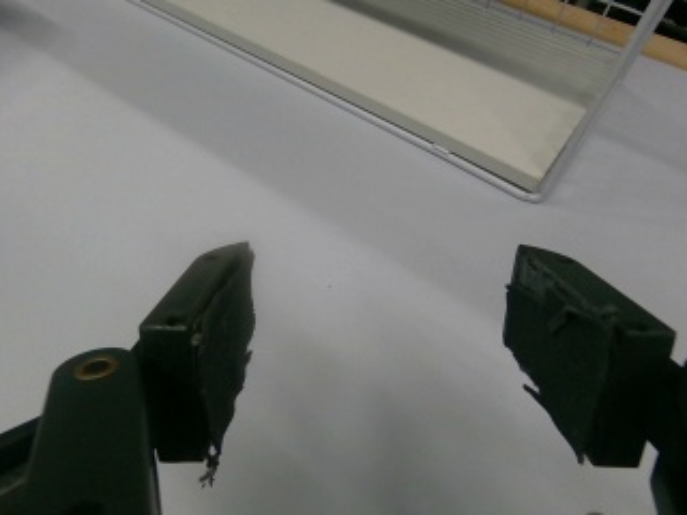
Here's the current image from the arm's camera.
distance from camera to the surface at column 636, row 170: 26.9 cm
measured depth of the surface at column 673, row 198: 25.8 cm
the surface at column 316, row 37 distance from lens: 30.4 cm
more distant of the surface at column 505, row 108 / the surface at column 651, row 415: the surface at column 505, row 108
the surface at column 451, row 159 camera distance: 25.7 cm
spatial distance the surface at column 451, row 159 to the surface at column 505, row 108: 5.0 cm
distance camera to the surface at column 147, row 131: 25.8 cm
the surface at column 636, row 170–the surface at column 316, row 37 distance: 21.1 cm
